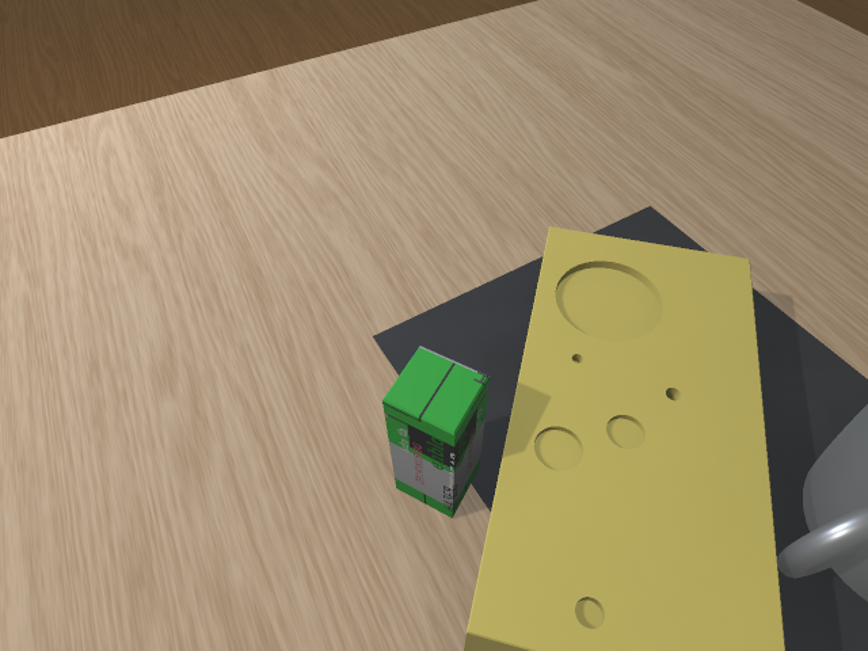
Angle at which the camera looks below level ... 52°
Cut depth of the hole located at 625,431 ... 3 millimeters
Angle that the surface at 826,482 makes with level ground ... 86°
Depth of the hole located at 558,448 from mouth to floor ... 3 millimeters
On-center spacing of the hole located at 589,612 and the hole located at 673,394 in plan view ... 103 millimeters
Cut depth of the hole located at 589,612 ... 4 millimeters
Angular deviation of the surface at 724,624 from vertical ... 90°
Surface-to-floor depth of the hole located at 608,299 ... 5 millimeters
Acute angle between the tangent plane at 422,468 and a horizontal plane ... 90°
